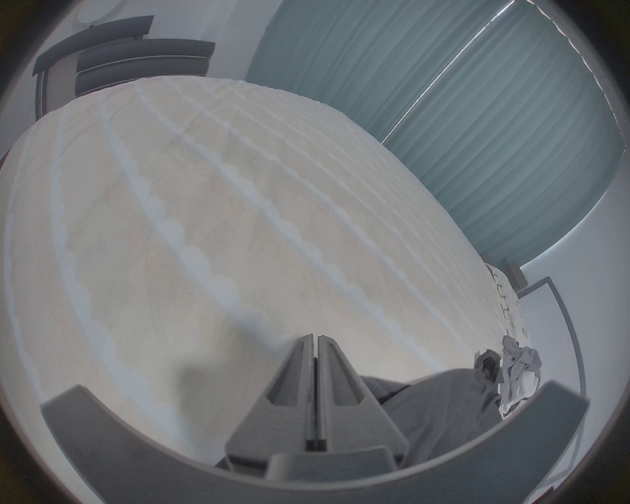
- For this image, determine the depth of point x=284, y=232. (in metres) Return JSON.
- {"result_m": 0.147}
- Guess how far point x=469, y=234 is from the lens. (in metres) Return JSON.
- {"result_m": 1.151}
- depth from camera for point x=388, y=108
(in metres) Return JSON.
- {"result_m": 0.977}
